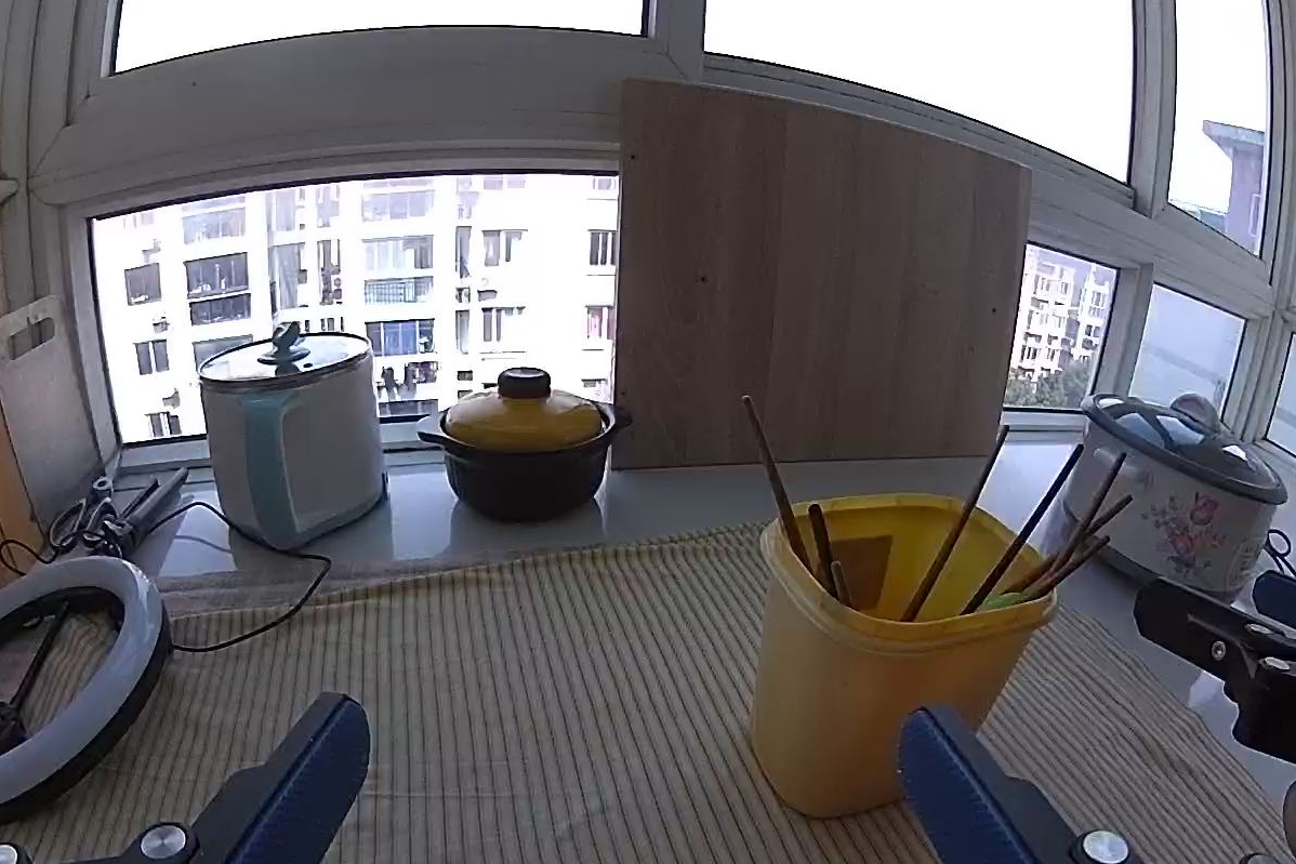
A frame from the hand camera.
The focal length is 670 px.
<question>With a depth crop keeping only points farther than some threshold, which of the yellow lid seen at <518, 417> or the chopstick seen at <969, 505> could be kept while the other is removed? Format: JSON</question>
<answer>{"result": "the yellow lid"}</answer>
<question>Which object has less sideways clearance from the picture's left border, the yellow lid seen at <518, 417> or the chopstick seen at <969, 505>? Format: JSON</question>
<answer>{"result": "the yellow lid"}</answer>
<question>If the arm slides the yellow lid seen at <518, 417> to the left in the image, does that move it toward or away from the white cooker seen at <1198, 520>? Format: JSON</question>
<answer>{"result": "away from"}</answer>
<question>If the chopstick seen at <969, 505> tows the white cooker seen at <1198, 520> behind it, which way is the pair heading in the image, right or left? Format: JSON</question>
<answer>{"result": "left"}</answer>
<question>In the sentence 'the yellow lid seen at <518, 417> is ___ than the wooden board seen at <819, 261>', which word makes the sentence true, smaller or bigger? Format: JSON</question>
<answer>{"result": "smaller"}</answer>
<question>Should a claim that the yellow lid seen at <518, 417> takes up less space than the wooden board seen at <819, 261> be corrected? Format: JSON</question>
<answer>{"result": "no"}</answer>
